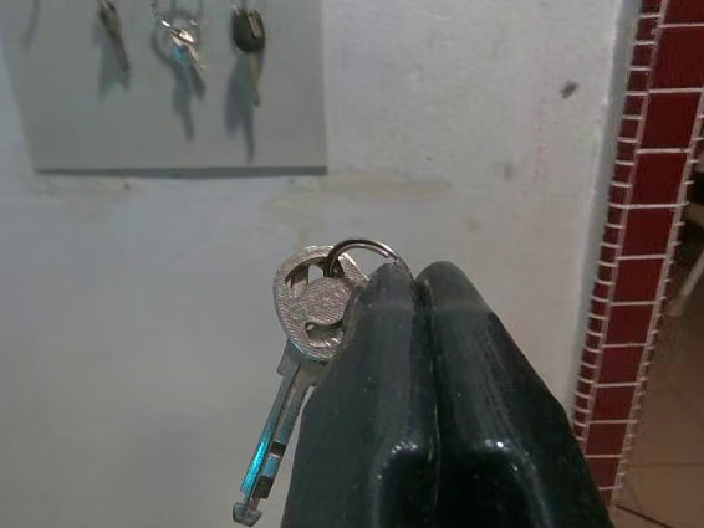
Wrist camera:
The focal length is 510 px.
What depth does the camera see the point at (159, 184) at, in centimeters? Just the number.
47.3
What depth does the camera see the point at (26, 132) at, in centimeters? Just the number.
46.2
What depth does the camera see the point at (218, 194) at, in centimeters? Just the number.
47.2
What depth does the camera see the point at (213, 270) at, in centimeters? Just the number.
50.7
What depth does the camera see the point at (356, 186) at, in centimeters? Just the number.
46.3
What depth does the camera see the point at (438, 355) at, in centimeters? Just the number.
6.9
